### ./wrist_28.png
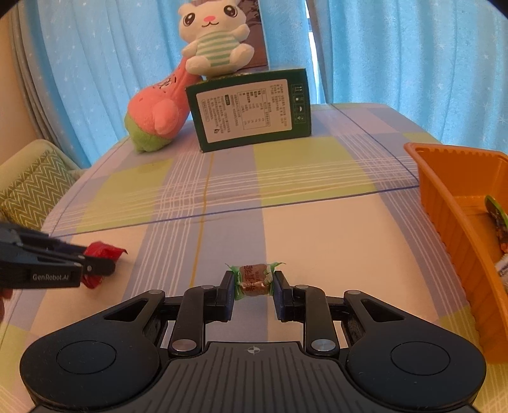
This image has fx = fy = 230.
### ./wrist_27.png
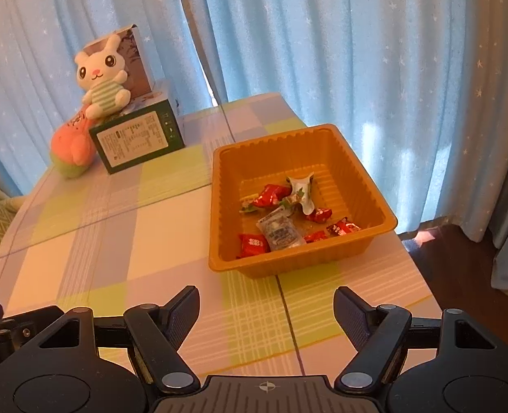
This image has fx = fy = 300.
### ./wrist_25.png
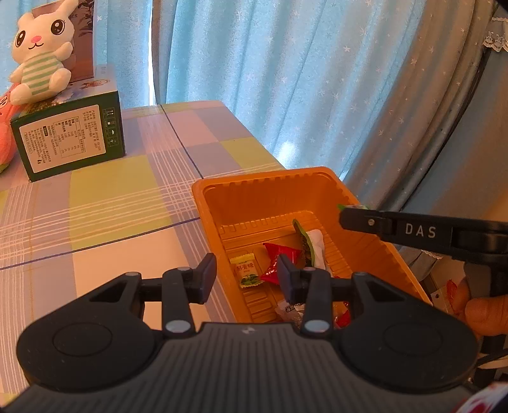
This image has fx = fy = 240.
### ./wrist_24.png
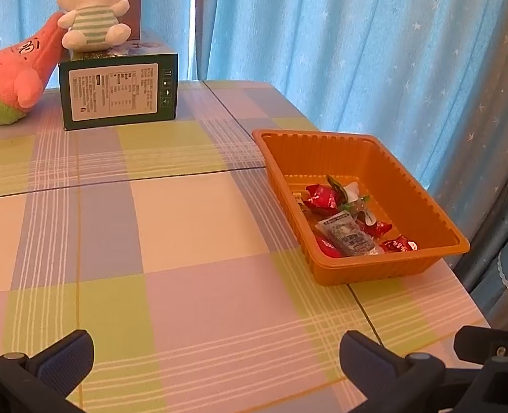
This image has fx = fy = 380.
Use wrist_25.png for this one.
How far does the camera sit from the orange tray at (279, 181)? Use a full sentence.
The orange tray at (279, 181) sits 32.3 cm from the camera.
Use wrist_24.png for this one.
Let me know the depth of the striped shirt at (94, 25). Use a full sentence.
The striped shirt at (94, 25) has a depth from the camera of 54.1 cm.
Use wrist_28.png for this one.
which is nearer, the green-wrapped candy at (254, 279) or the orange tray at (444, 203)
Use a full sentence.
Comparing the green-wrapped candy at (254, 279) with the orange tray at (444, 203), the nearer to the camera is the green-wrapped candy.
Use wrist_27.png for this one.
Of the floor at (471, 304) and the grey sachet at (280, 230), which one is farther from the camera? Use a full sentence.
Of the two, the grey sachet at (280, 230) and the floor at (471, 304), the farther is the floor.
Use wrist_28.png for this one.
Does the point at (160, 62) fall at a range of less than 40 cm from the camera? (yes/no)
no
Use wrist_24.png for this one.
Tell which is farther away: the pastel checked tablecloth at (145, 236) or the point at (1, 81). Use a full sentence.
Comparing the pastel checked tablecloth at (145, 236) with the point at (1, 81), the object at greater depth is the point at (1, 81).
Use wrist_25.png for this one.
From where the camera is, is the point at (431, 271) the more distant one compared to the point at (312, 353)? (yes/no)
yes
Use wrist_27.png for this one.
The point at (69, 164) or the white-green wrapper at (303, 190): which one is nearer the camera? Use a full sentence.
Weighing the point at (69, 164) against the white-green wrapper at (303, 190) for camera distance, the nearer is the white-green wrapper at (303, 190).
